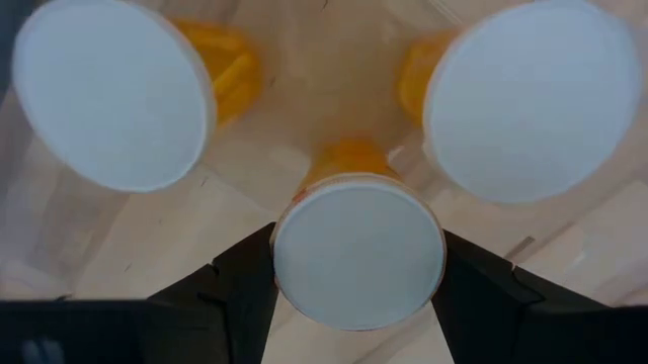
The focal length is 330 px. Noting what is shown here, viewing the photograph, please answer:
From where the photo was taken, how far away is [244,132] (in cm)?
14.9

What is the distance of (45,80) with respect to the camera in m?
0.071

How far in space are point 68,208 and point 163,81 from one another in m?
0.147

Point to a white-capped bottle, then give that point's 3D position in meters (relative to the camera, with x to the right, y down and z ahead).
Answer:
(356, 249), at (0.006, 0.013, 0.068)

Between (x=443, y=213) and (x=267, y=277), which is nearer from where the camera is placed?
(x=267, y=277)

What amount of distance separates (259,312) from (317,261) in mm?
23

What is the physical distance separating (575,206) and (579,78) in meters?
0.112

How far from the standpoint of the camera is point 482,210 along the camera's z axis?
0.518 feet

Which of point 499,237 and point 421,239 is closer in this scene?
point 421,239

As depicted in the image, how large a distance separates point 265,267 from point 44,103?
0.205 ft

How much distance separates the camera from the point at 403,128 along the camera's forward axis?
0.475 ft

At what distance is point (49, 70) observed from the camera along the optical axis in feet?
0.229

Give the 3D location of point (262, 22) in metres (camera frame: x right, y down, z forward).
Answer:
(-0.025, -0.065, 0.130)

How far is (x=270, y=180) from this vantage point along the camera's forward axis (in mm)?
159

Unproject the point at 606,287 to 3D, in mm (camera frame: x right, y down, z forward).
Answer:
(143, 52, 165)

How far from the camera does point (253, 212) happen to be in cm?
16.7

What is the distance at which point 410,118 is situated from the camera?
0.468 ft
